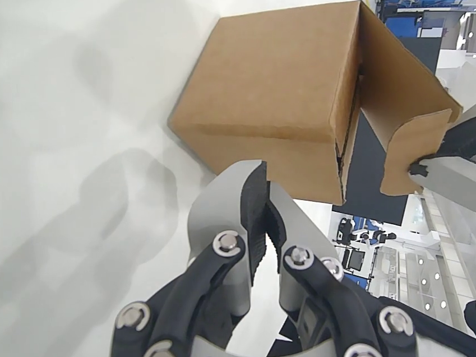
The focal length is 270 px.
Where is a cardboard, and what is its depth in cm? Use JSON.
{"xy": [278, 87], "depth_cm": 12.9}
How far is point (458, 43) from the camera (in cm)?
632.3
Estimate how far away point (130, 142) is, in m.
0.123
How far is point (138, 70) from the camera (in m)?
0.120
